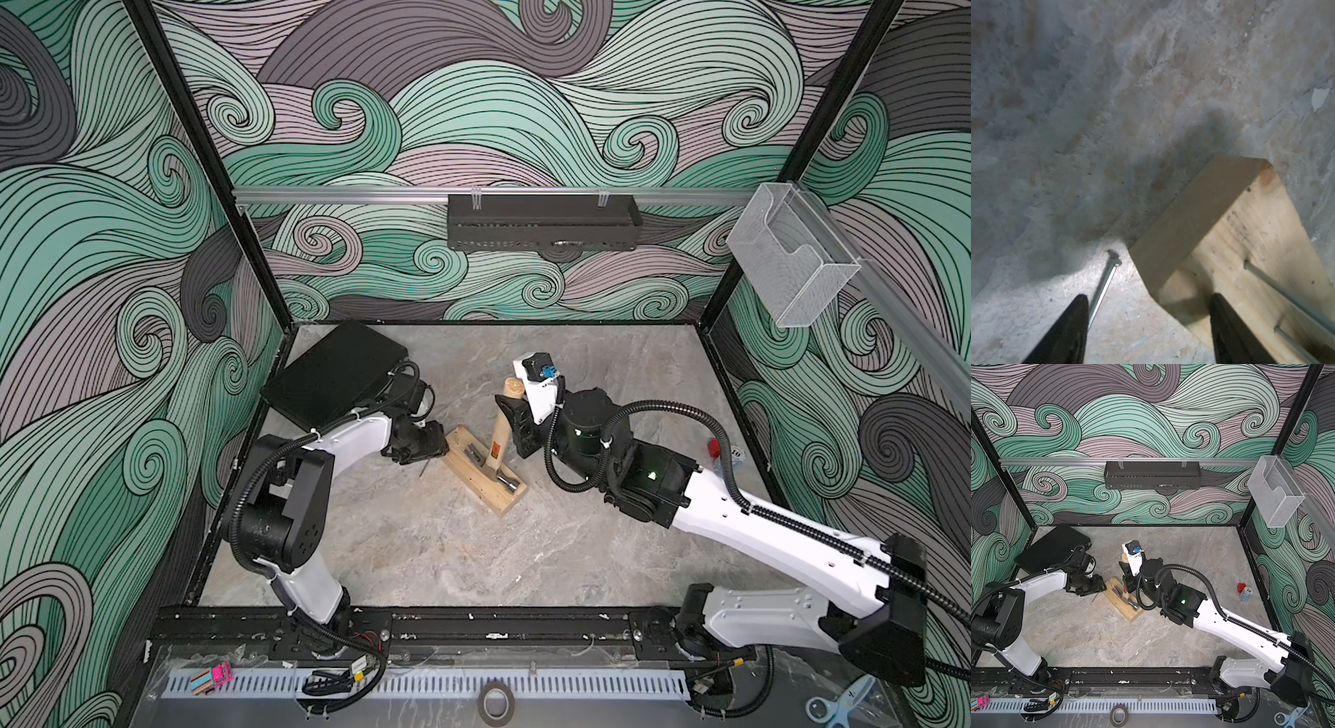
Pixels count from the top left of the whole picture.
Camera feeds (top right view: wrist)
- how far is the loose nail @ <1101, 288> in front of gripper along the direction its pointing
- 1.8 centimetres
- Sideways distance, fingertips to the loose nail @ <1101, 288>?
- left: 2.7 centimetres
